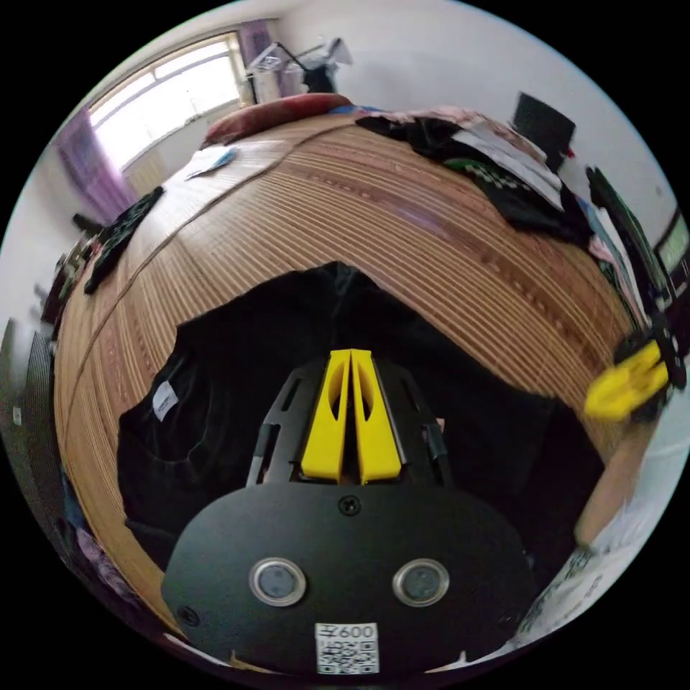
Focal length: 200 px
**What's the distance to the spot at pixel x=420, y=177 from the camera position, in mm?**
406 mm

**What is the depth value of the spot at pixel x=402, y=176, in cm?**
41.6 cm

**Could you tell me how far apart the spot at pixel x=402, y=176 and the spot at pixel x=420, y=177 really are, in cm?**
4.7 cm

